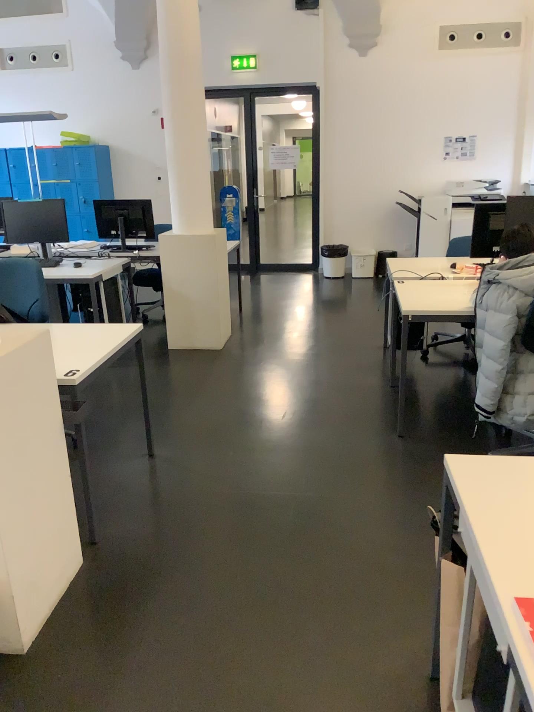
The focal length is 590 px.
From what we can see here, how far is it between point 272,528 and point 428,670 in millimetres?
885

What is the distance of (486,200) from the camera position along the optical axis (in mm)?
3863

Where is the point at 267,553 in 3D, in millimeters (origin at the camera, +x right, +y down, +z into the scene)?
(5, 813, 2344)

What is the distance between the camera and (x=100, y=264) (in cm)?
482

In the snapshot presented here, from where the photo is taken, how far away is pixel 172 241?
15.8ft

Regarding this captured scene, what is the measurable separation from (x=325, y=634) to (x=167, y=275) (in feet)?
11.4

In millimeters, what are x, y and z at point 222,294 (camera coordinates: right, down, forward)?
(-360, -444, 4926)

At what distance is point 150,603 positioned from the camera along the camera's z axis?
6.85 feet

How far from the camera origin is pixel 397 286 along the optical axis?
3.60 metres

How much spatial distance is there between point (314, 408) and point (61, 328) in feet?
5.33

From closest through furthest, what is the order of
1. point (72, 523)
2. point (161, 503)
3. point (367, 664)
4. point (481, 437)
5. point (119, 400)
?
point (367, 664)
point (72, 523)
point (161, 503)
point (481, 437)
point (119, 400)

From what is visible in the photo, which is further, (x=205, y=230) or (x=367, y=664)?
(x=205, y=230)

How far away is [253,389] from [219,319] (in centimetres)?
108

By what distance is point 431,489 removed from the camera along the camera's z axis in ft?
9.19

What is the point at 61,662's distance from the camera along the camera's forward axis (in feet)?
6.12

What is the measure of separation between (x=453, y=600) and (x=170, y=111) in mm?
4069

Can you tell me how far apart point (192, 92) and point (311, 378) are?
235 centimetres

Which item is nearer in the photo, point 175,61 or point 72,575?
point 72,575

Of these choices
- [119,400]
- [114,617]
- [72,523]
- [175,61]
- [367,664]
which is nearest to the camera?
[367,664]

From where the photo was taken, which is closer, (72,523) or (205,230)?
(72,523)

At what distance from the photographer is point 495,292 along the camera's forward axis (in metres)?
2.74

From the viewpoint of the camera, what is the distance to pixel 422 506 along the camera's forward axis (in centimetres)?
267

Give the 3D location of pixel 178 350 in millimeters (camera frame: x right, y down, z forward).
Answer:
(-727, 19, 4902)
